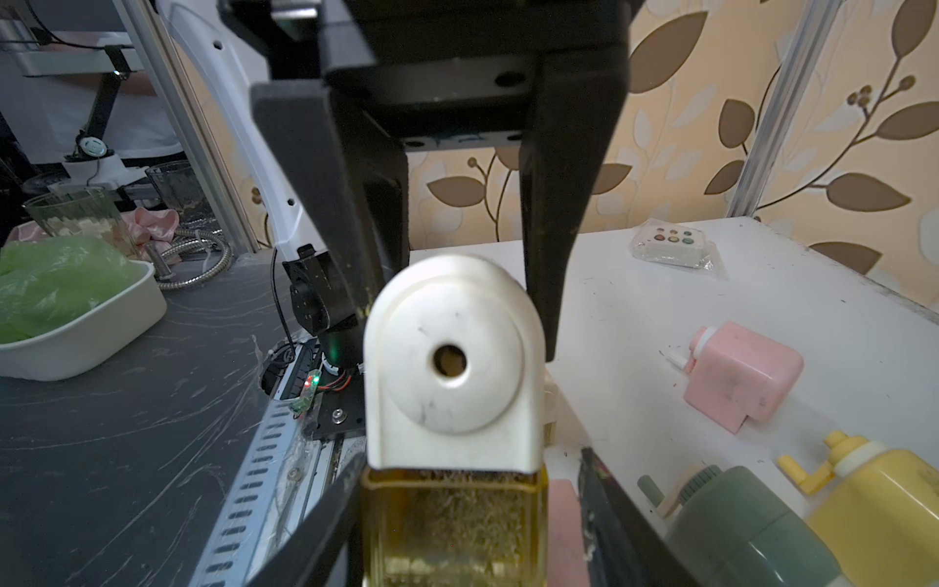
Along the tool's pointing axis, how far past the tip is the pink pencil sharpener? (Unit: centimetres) 16.5
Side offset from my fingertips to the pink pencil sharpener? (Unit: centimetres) right by 22.6
